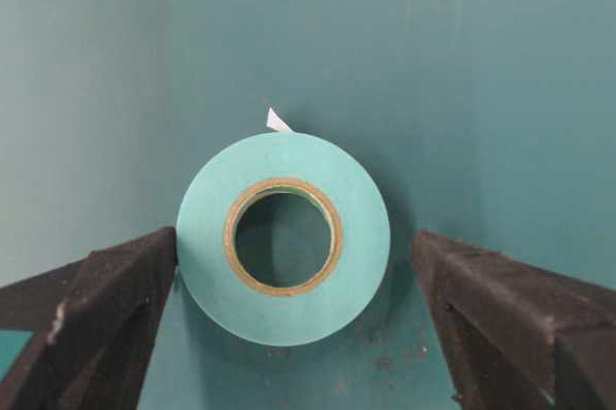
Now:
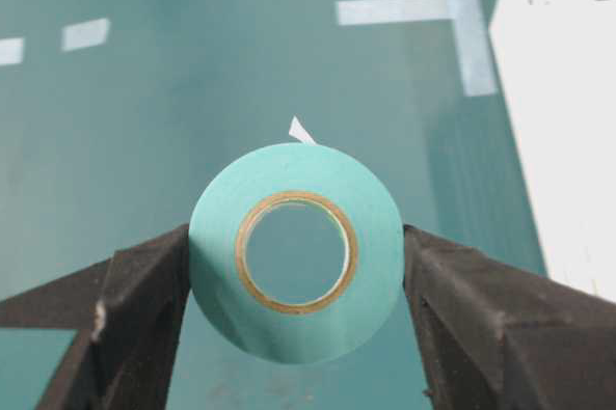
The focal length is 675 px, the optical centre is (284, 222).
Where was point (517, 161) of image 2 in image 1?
out of view
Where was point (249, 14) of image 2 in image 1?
out of view
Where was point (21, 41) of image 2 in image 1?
out of view
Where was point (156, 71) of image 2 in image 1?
out of view
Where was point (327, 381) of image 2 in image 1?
hidden
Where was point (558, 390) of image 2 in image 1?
on the gripper
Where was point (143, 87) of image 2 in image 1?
out of view
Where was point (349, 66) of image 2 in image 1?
out of view
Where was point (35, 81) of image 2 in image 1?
out of view
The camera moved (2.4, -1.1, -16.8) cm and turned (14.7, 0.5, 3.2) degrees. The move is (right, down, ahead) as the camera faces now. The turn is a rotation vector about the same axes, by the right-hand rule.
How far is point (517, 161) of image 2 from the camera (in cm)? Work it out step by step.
In image 1: out of view, so can't triangulate
Estimated depth ≈ 37.6 cm
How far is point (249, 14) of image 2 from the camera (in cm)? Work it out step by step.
In image 1: out of view, so can't triangulate
Estimated depth ≈ 41.5 cm
